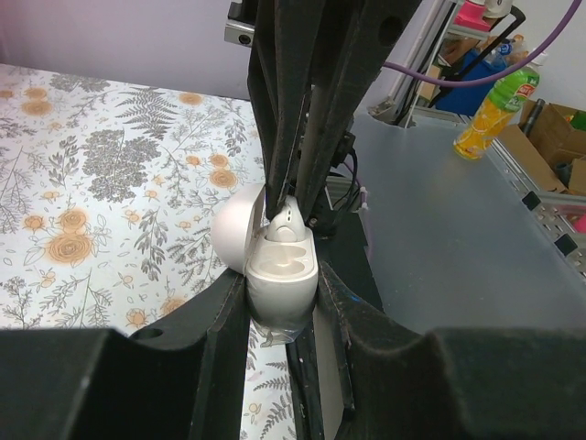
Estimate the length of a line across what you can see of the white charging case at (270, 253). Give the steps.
Physical size ≈ 5.0 cm
Edge pixels: (236, 193), (308, 320)
Size in pixels = √((308 - 236)² + (320 - 193)²) = 146 px
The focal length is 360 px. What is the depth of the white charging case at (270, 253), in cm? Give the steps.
Depth = focal length × physical size / size in pixels = 360 × 5.0 / 146 = 12.3 cm
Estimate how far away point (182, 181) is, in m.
0.507
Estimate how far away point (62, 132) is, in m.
0.516
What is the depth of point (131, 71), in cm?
66.8
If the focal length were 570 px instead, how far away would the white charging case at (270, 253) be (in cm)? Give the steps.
Depth = focal length × physical size / size in pixels = 570 × 5.0 / 146 = 19.5 cm
